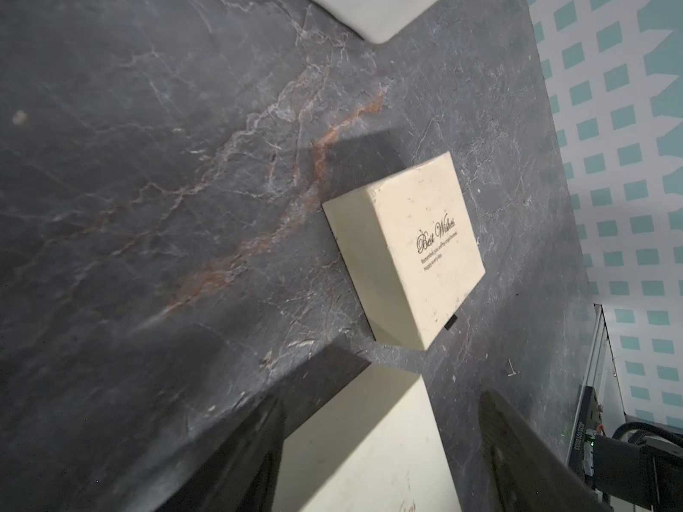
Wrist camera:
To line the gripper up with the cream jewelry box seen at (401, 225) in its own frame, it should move 1 cm right and 4 cm up.
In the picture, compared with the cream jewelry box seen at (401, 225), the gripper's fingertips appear lower.
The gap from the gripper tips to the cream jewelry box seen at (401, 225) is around 7 cm.
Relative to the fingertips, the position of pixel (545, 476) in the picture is lower.
